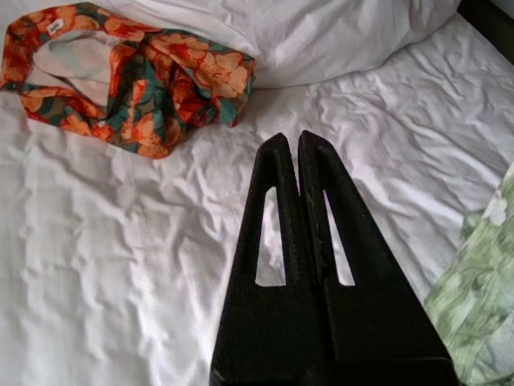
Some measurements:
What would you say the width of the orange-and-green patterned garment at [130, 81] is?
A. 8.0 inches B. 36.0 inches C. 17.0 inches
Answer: A.
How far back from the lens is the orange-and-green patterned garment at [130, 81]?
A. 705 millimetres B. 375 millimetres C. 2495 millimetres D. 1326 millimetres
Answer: A.
